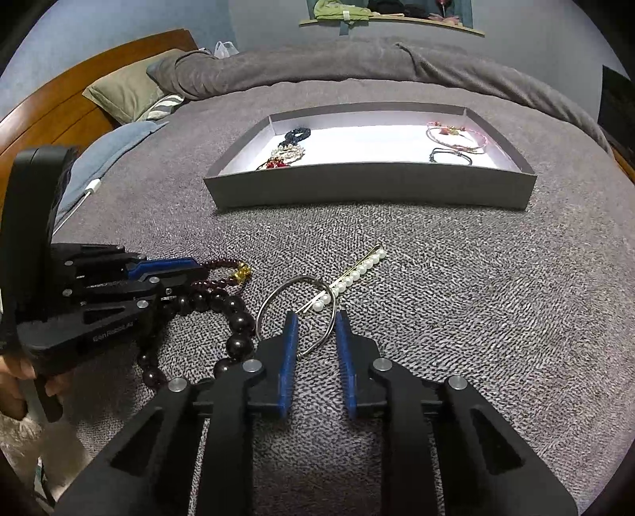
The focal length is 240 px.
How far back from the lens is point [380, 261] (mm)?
144 mm

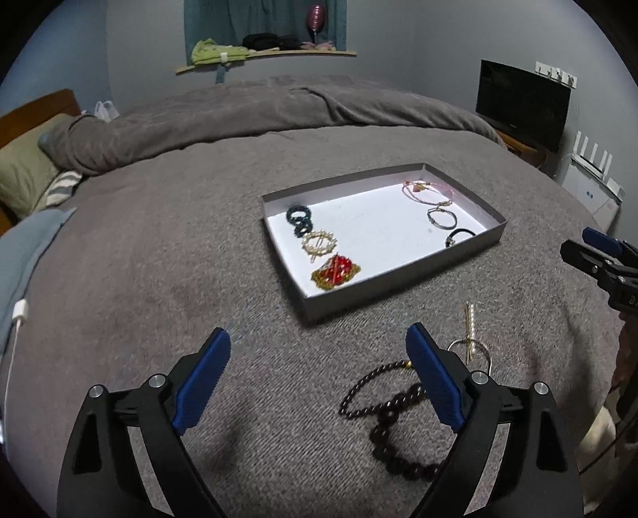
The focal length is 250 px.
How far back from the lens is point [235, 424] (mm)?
143 mm

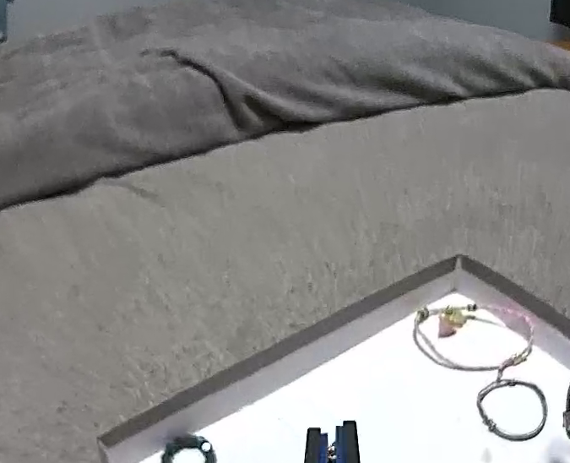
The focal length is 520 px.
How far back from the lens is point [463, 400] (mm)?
304 mm

